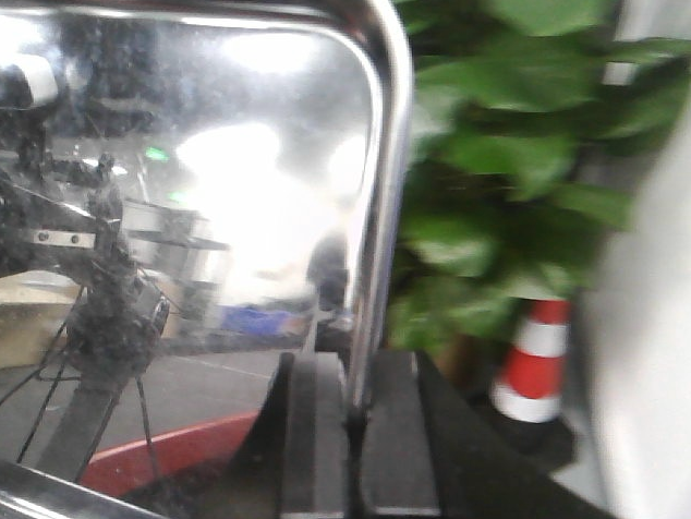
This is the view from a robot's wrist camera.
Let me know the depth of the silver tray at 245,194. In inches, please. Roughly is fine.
That's 6 inches.
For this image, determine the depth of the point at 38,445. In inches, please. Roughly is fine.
Approximately 7 inches.
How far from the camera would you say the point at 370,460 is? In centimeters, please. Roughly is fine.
Approximately 9 centimeters.
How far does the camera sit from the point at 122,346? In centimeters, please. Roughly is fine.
It's about 16 centimeters away.
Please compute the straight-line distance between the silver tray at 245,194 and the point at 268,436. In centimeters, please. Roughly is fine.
Looks like 8 centimeters.
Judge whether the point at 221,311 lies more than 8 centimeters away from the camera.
Yes.
